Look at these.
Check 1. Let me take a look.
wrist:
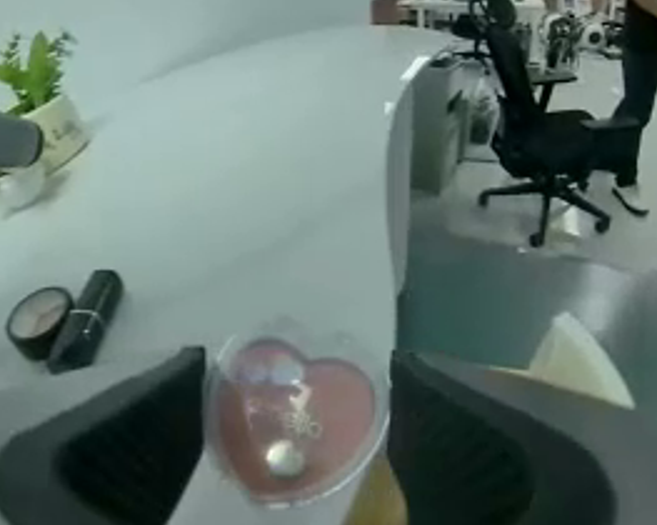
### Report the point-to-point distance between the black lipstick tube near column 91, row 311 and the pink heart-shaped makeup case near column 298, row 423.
6.9 inches

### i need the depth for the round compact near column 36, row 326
8.0 inches

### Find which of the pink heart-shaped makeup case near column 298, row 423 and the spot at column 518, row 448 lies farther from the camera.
The pink heart-shaped makeup case near column 298, row 423

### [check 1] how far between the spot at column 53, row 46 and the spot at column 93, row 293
14.6 inches

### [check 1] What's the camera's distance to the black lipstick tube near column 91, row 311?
8.3 inches

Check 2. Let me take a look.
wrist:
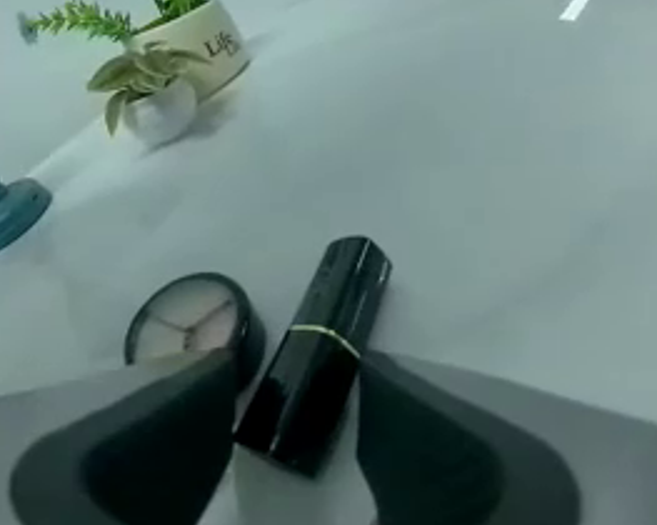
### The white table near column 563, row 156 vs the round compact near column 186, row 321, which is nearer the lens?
The round compact

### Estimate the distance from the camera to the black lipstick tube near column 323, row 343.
4.8 inches

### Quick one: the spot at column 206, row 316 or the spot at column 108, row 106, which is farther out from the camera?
The spot at column 108, row 106

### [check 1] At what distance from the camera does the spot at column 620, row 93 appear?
108.6 inches

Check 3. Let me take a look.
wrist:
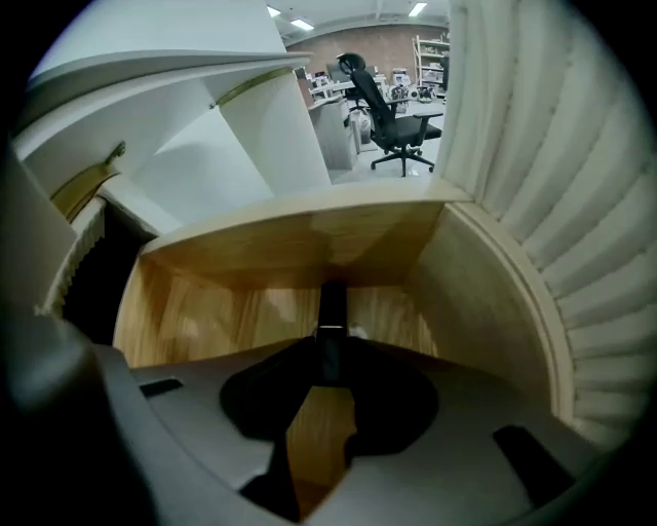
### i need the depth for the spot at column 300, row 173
20.7 inches

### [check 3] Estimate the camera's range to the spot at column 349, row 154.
55.1 inches

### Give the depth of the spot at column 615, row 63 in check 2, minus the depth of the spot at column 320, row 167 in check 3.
-15.1 inches

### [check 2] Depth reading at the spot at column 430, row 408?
3.3 inches

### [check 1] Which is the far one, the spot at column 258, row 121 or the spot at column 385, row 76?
The spot at column 385, row 76

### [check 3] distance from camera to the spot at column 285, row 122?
14.3 inches

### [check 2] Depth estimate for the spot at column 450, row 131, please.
7.8 inches

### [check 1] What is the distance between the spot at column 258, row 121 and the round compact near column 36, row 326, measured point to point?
13.3 inches

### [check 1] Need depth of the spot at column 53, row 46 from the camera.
13.8 inches

